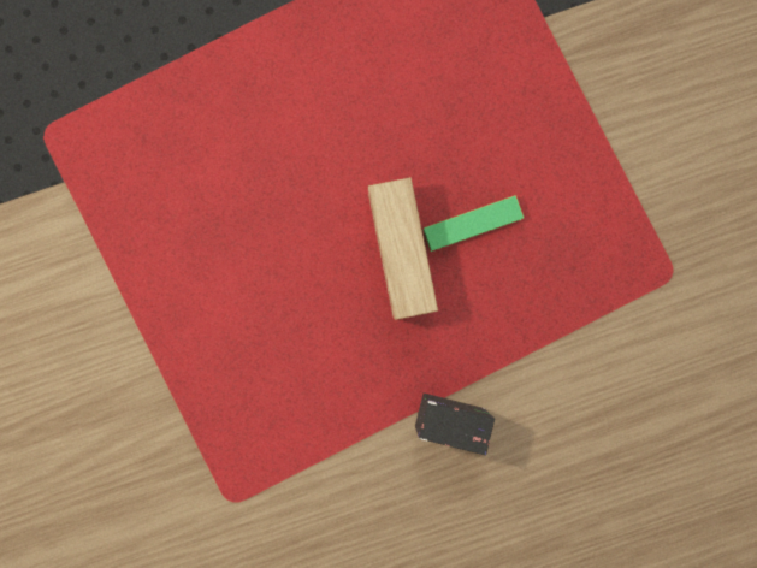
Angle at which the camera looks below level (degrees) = 89
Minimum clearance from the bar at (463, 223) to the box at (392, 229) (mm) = 6
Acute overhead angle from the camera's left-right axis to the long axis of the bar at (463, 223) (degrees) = 20
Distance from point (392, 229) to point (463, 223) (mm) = 81
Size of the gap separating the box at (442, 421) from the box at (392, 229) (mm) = 71
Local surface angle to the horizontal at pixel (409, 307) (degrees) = 0
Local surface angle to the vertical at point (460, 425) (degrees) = 90
